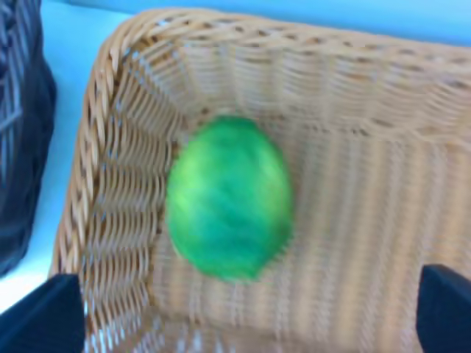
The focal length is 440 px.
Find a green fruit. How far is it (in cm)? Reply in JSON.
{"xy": [229, 198], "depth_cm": 19.8}
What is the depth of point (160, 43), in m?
0.20
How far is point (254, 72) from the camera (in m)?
0.22
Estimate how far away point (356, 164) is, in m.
0.25
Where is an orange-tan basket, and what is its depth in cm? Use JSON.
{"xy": [365, 112], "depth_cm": 23.8}
